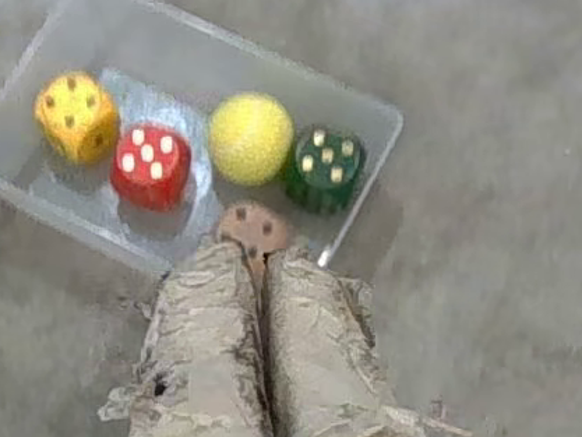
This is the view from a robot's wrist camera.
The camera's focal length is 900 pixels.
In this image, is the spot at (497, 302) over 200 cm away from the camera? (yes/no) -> no
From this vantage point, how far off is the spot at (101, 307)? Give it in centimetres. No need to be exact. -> about 66 cm
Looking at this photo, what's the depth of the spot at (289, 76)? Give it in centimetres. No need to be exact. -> about 67 cm
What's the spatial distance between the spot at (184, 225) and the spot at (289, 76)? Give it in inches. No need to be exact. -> about 5 in
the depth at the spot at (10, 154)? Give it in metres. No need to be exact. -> about 0.70 m
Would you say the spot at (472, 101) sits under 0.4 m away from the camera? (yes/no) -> no
